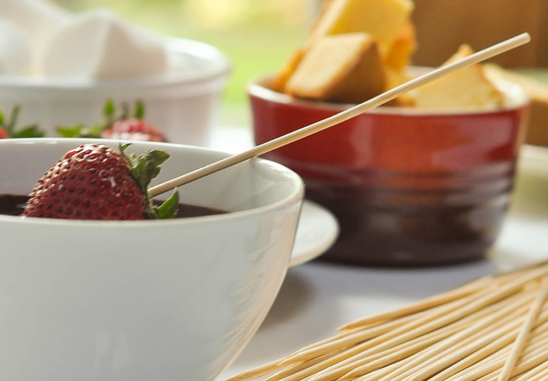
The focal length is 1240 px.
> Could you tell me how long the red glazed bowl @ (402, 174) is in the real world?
10.7 cm.
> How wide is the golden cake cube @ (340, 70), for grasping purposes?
2.8 cm.
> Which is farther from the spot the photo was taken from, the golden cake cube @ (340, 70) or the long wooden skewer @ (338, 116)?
The golden cake cube.
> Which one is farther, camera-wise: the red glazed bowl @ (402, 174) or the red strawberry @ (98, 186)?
The red glazed bowl.
